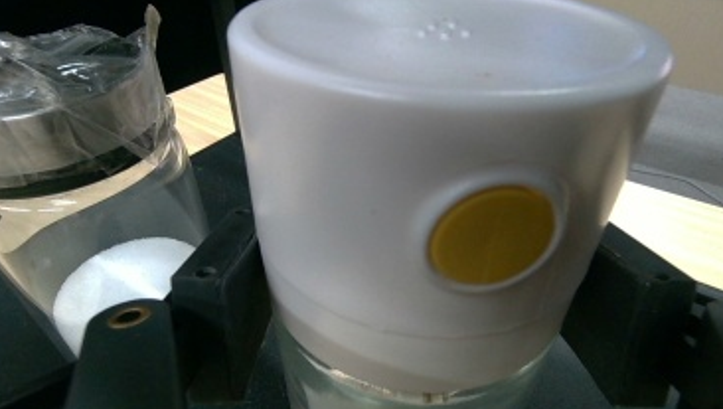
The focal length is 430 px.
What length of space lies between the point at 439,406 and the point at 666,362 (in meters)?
0.038

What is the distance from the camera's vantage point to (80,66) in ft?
0.332

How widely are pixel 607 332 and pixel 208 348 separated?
0.064 m

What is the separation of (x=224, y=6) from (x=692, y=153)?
1876 millimetres

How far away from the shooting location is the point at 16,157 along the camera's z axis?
9.2 centimetres

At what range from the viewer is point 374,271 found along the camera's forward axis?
4.7 centimetres

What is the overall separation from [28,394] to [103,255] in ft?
0.214

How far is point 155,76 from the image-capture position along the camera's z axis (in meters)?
0.114

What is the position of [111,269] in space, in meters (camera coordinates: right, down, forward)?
(-0.069, 0.018, 0.120)

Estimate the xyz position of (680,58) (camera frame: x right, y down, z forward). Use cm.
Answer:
(86.0, -39.4, 112.8)

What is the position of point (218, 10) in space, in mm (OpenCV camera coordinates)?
(-82, -112, 247)

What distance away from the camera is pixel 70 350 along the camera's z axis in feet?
0.496

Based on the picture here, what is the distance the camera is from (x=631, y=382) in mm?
68

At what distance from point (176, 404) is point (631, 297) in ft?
0.212

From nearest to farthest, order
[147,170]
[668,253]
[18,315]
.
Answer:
[147,170]
[18,315]
[668,253]

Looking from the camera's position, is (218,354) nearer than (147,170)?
Yes

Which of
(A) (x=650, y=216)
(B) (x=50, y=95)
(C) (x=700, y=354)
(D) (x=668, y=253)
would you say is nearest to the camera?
(C) (x=700, y=354)

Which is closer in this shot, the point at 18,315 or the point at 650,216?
the point at 18,315

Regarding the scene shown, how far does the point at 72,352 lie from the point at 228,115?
0.761ft

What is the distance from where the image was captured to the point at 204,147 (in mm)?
280

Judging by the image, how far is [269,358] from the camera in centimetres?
16.4

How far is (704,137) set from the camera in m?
1.661

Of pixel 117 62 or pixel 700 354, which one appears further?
pixel 117 62
